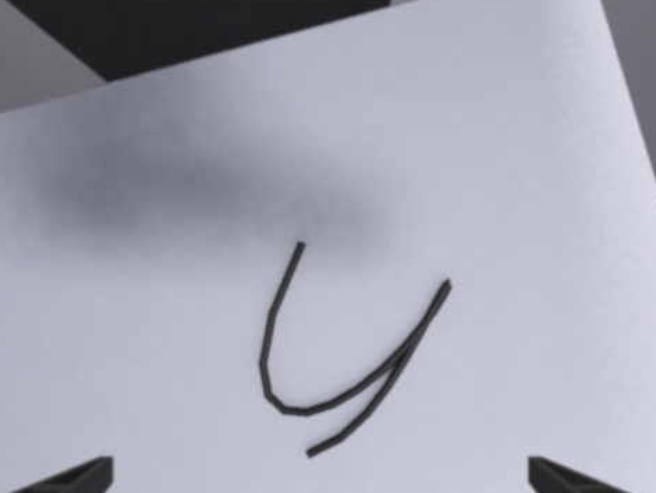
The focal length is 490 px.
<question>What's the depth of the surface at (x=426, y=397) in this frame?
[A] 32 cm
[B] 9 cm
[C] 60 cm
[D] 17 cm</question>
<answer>A</answer>
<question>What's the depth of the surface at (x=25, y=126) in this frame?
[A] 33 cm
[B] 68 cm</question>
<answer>A</answer>
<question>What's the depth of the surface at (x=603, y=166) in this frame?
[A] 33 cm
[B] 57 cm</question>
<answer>A</answer>
